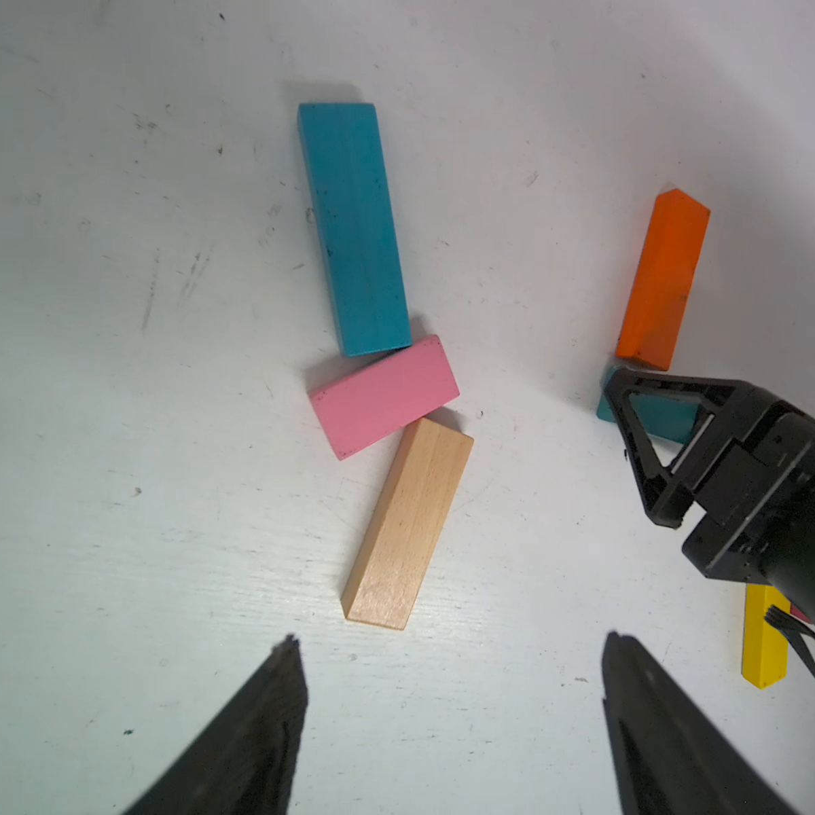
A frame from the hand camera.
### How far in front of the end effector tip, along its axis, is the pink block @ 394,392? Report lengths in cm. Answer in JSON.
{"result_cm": 11.2}

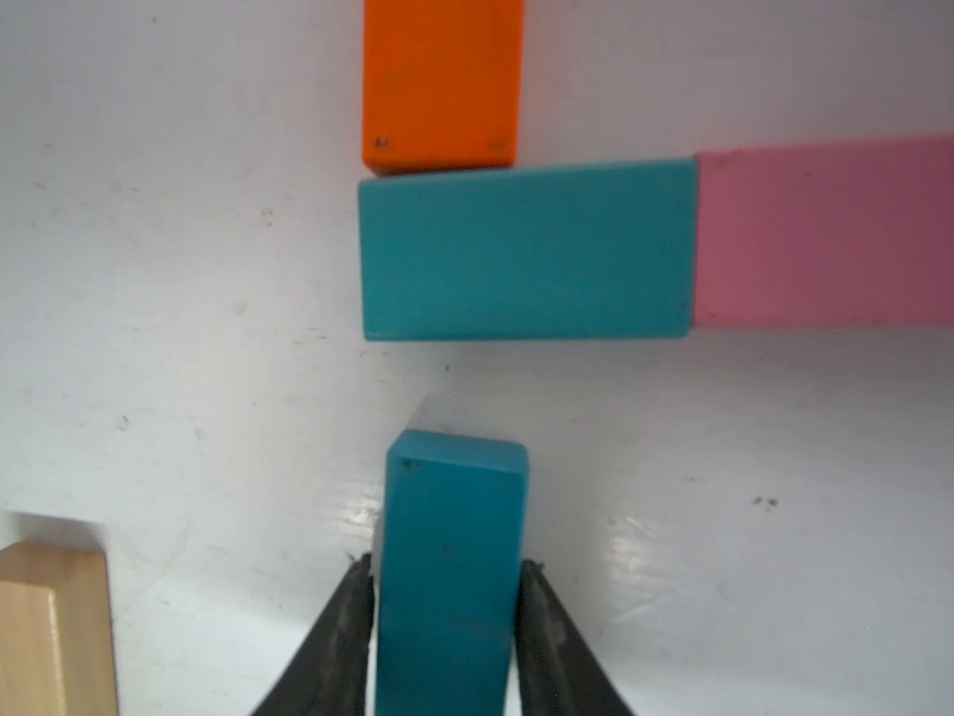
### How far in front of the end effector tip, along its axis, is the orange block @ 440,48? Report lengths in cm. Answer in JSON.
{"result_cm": 2.2}

